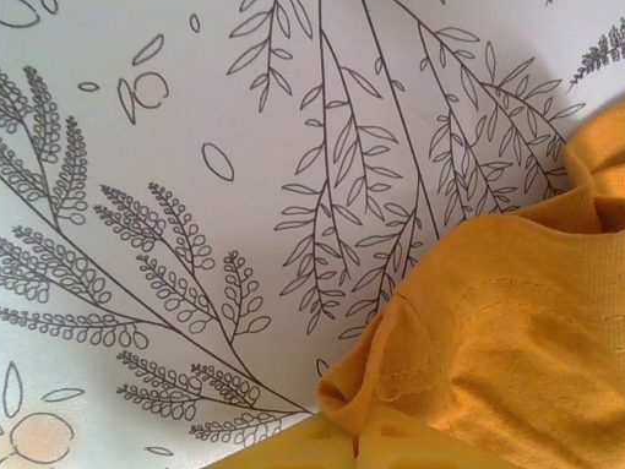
**Is point (68, 370) less than 21 cm from the camera? Return a boolean.**
true

**Give me the depth of point (11, 300). Use centimeters.**
8.7 cm

**Work out how far point (156, 210) is from the camera's viewpoint. Use centimeters.**
8.9 cm

**What's the z-distance of point (321, 99) from the camera, in centimeters?**
9.2 cm

**Need depth of point (152, 292) from the camera. Use centimeters.**
9.1 cm

**What depth would a depth sensor at the camera report for point (224, 385), in centimeters?**
9.6 cm

